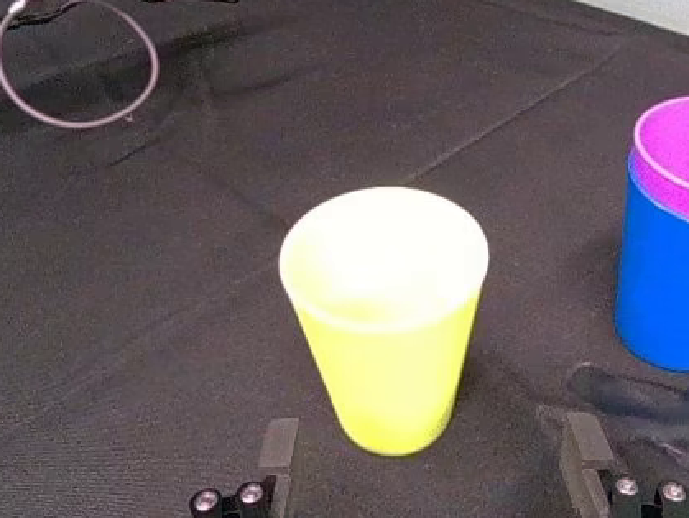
Distance, pixel column 661, row 359 to pixel column 550, row 346? In inches, please. Format: JSON
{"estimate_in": 1.7}
Could you estimate how far pixel column 661, row 359 is from the camera? In inches, please. Format: JSON
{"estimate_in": 9.8}
Depth check: is pixel column 380, row 411 in front of pixel column 199, row 431 from the camera's point of view? Format: JSON
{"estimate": true}
Distance between pixel column 586, row 329 and pixel column 2, row 466 please
In inches, please. Format: JSON
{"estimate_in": 9.3}
At what distance from the camera does pixel column 684, row 153 appear? In inches, please. Format: JSON
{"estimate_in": 9.4}
